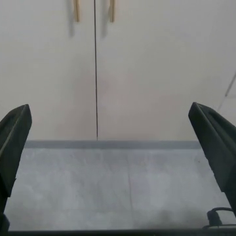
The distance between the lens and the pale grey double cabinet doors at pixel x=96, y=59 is 59.0 centimeters.
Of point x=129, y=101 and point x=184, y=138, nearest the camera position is point x=129, y=101.
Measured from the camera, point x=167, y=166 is 92.2 centimeters away.
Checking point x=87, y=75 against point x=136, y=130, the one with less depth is point x=87, y=75.
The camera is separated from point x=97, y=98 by 69.2 centimeters.
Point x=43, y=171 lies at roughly 85.6 centimeters from the camera.
